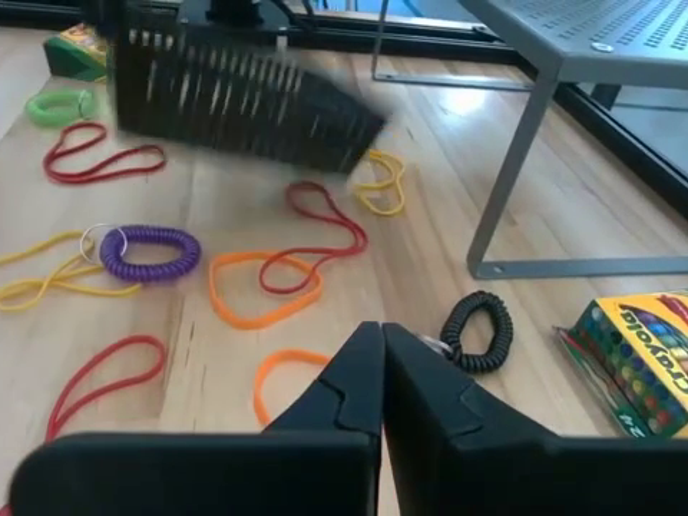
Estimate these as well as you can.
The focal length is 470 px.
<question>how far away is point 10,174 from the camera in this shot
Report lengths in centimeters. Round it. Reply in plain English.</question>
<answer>Point 10,174 lies at roughly 31cm from the camera.</answer>
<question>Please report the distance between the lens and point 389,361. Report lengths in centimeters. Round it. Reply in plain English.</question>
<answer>The depth of point 389,361 is 8cm.</answer>
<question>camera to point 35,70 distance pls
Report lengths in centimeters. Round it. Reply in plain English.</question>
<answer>Measured from the camera, point 35,70 is 42cm away.</answer>
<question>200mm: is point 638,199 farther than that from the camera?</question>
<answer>Yes.</answer>
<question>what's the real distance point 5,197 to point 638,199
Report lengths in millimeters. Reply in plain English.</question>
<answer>Measured point to point, point 5,197 and point 638,199 are 471mm apart.</answer>
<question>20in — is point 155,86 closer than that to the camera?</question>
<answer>Yes.</answer>
